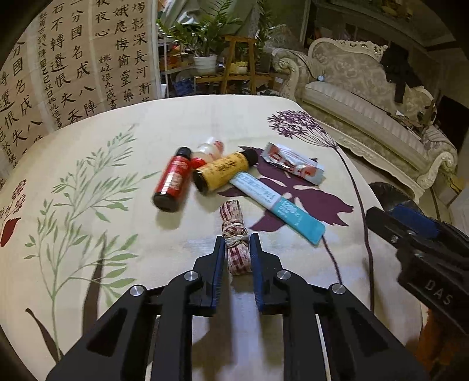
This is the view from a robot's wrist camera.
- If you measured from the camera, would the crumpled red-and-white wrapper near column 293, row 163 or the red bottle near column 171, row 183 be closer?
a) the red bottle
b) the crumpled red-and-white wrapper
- a)
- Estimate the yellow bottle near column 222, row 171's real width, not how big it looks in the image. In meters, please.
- 0.022 m
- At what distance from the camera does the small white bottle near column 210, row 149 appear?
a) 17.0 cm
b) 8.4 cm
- a)
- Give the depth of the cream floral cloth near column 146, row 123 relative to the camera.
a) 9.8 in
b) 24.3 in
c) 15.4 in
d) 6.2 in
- a)
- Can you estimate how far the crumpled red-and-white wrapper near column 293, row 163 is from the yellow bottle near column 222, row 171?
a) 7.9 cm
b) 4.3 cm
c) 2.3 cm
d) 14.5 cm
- a)
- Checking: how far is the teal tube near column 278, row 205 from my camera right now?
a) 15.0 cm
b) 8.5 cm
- a)
